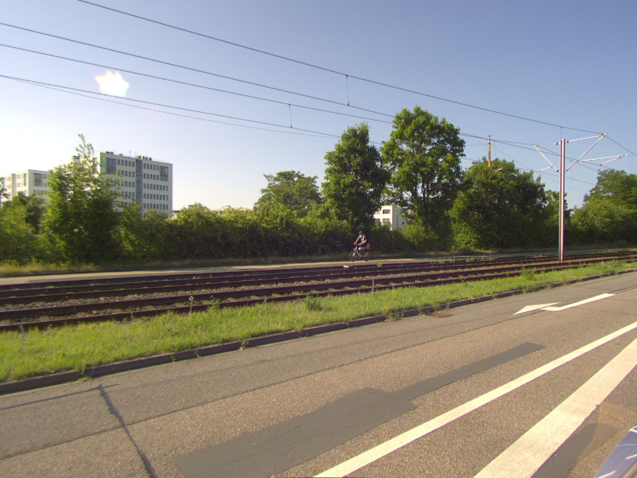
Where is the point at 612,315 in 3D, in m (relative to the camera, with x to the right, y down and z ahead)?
(5.59, 1.40, 7.43)

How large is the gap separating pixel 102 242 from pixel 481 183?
31.1 metres

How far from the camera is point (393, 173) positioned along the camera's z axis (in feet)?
112

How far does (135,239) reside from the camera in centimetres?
2006

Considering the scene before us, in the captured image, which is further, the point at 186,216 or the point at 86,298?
the point at 186,216

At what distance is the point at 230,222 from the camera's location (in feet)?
75.2

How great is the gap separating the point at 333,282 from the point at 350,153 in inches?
627

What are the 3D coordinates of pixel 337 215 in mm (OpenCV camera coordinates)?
(1366, -1609, 28242)

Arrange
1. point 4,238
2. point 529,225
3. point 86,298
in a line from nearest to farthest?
point 86,298
point 4,238
point 529,225

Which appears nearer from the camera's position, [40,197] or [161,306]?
[161,306]

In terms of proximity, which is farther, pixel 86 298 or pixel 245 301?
pixel 86 298

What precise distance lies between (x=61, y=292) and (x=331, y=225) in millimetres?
17358

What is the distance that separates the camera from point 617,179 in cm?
6137

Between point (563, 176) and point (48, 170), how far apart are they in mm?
27920

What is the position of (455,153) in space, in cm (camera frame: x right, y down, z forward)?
(1084, -651, 3104)

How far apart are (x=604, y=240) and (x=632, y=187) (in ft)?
44.9

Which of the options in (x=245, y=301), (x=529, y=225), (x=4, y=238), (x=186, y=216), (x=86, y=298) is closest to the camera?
(x=245, y=301)

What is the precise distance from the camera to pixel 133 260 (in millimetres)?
19570

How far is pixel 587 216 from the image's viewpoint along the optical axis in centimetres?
5042

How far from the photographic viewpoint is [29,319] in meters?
8.00

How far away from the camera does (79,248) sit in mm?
18514

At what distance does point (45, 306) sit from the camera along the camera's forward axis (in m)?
9.09

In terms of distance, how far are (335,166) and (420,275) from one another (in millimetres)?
14112
